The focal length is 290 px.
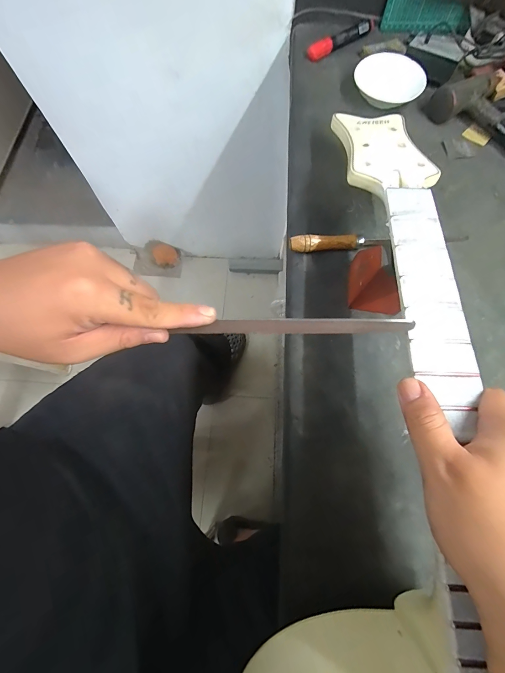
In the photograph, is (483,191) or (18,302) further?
(483,191)

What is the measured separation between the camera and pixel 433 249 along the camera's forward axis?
25.7 centimetres

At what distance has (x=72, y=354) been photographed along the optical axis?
203mm

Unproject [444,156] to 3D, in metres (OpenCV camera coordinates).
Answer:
(0.281, -0.263, 0.419)

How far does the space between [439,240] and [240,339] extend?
84.0 centimetres

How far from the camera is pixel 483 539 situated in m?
0.14

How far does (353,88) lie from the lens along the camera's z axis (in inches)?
17.80

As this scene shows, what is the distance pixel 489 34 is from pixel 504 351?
0.54 meters

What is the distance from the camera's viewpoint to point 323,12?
0.50 metres

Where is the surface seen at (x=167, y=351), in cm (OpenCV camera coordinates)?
(-15.0, 2.6, 50.9)

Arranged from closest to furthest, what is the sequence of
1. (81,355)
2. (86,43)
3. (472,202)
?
(81,355), (472,202), (86,43)

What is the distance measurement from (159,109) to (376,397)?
0.84 m

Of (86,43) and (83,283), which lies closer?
(83,283)

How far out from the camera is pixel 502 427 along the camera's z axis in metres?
0.18

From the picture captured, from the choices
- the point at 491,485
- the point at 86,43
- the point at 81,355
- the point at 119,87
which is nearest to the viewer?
the point at 491,485

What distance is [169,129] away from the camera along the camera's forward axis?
77.1cm

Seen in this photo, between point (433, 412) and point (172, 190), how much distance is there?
1.00 m

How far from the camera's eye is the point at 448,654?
0.542 feet

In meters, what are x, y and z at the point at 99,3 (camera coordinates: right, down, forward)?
(-0.281, -0.611, 0.528)

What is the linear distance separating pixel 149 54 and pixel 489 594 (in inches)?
35.91

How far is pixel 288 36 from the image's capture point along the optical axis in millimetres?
531

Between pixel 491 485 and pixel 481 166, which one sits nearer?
pixel 491 485

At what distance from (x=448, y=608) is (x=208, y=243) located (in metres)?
1.15
